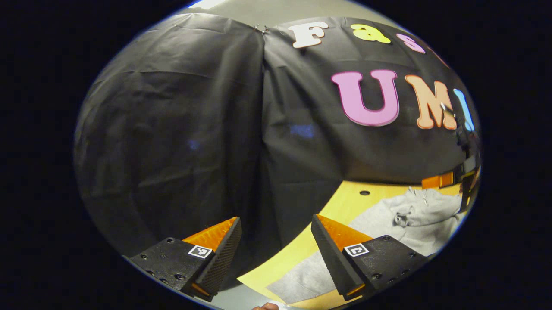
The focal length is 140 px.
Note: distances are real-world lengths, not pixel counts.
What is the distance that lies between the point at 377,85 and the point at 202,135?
2.601 ft

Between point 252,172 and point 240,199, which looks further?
point 252,172

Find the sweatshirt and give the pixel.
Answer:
(414, 219)

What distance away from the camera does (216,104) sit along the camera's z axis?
17.44 inches

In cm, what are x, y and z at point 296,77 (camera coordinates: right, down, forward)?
(11.8, -51.5, 66.0)

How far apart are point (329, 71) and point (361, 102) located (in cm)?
25.6

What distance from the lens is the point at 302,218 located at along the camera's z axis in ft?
2.504

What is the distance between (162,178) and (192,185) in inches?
4.32

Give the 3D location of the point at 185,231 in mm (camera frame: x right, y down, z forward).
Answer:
(-302, 283, 321)

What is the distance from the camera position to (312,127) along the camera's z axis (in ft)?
2.278

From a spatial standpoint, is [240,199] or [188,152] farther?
[240,199]

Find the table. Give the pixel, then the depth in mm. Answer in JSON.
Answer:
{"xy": [340, 206], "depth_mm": 459}

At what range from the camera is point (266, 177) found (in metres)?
0.772

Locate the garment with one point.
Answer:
(302, 280)

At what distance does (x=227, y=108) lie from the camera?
49.0cm

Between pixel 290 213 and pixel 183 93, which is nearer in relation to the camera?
pixel 183 93

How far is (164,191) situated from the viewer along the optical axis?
11.51 inches

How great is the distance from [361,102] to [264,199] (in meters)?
0.773

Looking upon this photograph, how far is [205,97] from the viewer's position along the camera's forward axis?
39.8 centimetres

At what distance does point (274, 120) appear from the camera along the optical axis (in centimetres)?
74.5
